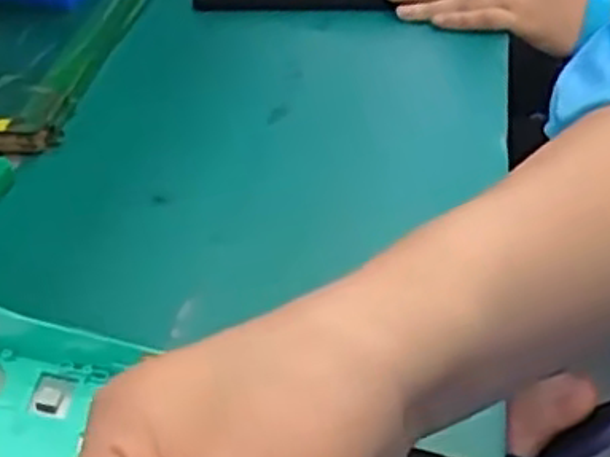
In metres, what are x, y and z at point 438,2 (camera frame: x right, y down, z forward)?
(0.102, -0.173, 0.719)

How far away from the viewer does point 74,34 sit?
0.67m

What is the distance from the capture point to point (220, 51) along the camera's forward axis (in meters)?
0.69

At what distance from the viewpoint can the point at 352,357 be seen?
0.727 ft

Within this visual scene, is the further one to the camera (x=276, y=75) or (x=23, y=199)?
(x=276, y=75)

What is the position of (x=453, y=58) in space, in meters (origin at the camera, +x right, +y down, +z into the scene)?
(0.108, -0.125, 0.691)

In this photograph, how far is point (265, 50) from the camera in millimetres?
693

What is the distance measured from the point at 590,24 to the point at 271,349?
0.58 m

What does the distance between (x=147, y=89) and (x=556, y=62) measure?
32.5 centimetres

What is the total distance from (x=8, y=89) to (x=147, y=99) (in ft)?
0.32

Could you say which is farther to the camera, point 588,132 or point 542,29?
point 542,29

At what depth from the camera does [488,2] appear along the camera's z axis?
708mm

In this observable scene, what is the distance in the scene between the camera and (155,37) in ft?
2.27

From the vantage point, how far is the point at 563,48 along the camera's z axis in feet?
2.42

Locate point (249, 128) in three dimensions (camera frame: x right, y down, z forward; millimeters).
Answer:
(-38, -68, 632)

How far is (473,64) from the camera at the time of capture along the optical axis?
0.68 meters

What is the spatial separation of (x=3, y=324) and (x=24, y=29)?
37.7 cm

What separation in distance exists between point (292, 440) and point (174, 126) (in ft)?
1.44

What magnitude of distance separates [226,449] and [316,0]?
23.41 inches

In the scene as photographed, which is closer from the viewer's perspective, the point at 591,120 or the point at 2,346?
the point at 591,120

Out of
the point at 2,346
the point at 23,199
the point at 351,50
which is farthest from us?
the point at 351,50

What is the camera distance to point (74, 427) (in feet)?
1.14

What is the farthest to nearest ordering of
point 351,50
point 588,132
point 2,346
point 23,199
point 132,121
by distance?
point 351,50 → point 132,121 → point 23,199 → point 2,346 → point 588,132
